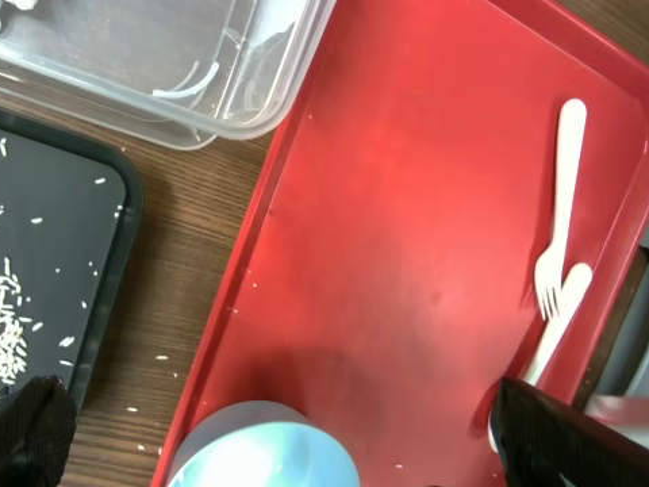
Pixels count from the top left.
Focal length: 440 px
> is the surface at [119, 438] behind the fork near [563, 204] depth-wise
No.
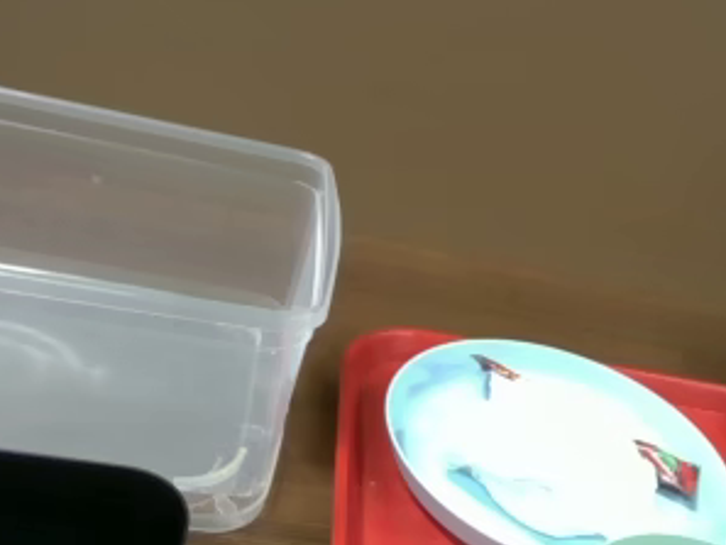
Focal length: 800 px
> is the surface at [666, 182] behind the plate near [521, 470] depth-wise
Yes.
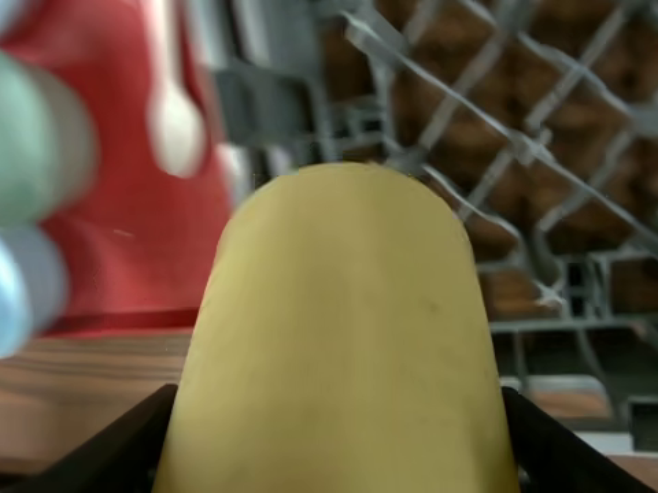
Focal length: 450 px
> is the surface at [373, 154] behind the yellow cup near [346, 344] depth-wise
Yes.
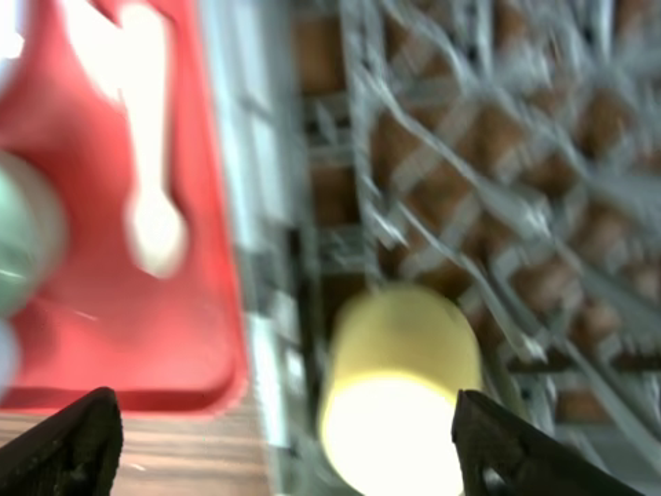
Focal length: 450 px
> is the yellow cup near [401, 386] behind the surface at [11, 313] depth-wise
No.
